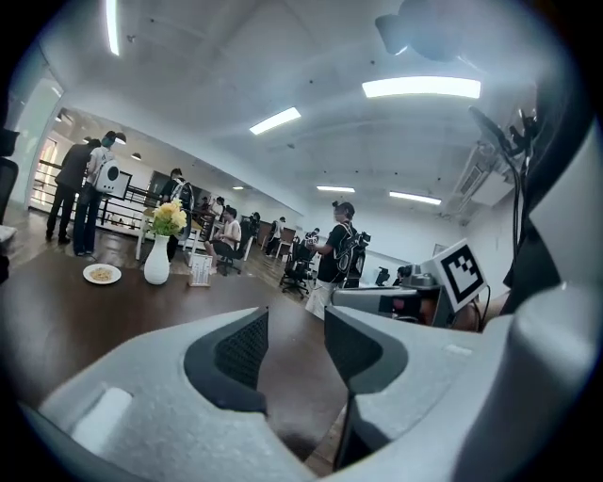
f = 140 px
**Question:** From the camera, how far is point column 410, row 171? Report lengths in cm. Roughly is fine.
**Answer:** 271 centimetres.

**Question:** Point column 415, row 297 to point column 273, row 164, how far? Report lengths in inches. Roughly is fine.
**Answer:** 194 inches.

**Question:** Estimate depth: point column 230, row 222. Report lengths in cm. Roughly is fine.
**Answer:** 257 centimetres.

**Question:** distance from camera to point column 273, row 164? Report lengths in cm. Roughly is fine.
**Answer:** 427 centimetres.

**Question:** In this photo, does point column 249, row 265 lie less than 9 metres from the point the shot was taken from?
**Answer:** Yes.

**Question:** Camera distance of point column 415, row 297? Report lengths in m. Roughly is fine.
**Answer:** 0.12 metres.

